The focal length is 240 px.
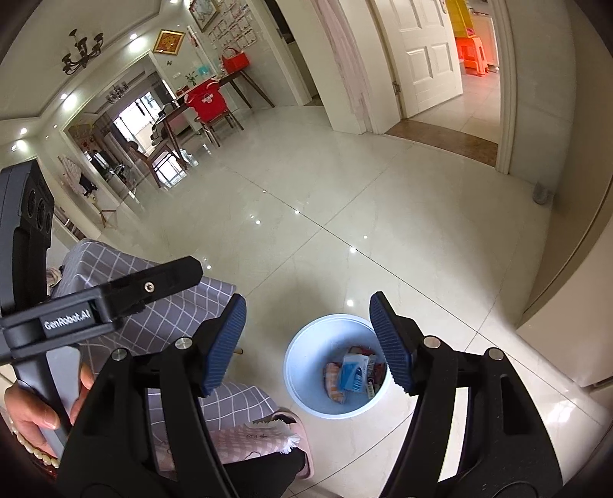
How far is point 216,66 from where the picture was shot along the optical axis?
2994 mm

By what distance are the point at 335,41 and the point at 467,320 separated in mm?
1434

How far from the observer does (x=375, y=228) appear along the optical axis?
95.3cm

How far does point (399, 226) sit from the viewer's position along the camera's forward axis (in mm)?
909

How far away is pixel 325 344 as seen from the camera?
1.932 feet

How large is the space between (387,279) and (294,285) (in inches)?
14.20

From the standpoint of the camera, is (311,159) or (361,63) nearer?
(361,63)

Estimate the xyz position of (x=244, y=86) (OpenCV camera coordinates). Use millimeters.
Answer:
(-932, -2174, 2856)

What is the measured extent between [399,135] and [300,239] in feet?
3.091

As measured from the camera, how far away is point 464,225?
0.789 meters

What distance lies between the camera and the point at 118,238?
2226 millimetres

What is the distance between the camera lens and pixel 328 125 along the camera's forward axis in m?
1.772

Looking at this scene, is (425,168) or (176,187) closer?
(425,168)

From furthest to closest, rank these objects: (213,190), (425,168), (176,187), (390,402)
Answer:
(176,187) > (213,190) > (425,168) > (390,402)

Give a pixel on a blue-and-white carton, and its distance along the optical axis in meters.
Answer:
(354,373), 0.564 meters

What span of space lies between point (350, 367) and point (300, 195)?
3.065 feet

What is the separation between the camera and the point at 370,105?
1.272 meters

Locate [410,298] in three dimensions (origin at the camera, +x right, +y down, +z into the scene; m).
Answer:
(0.338, 0.208, 0.714)
